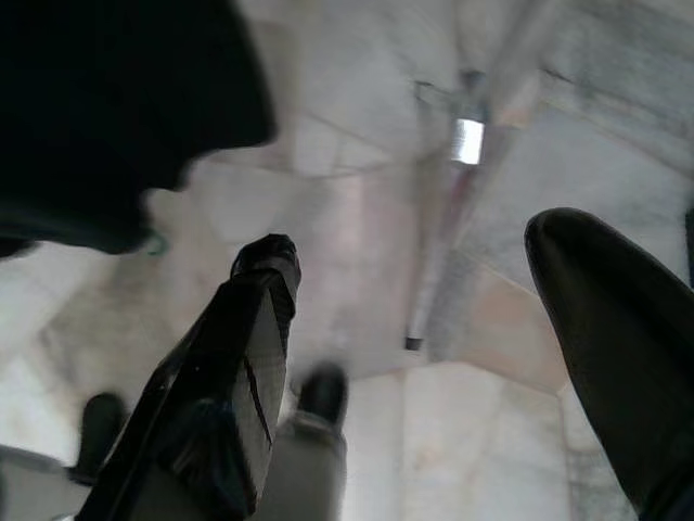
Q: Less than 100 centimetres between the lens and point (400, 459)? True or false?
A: true
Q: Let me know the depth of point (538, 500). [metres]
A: 0.623 metres
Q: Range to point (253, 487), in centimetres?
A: 6.7 centimetres
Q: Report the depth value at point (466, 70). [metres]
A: 0.672 metres
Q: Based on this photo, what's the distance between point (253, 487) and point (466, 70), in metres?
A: 0.713 metres
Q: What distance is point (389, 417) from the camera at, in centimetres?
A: 62.8 centimetres
